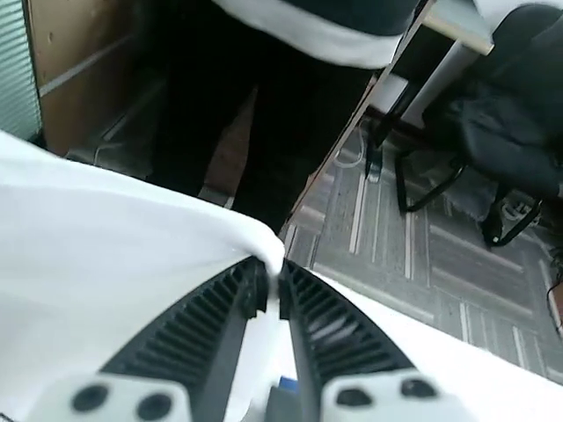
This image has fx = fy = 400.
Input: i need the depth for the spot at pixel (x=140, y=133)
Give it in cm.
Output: 139.5 cm
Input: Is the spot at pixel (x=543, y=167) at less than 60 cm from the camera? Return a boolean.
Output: false
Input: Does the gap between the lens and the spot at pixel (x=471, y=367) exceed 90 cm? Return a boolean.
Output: false
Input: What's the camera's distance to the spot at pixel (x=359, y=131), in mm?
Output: 2026 mm
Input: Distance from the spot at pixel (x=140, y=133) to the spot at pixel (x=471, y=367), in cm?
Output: 129.2 cm
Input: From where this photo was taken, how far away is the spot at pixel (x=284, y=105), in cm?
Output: 70.7 cm
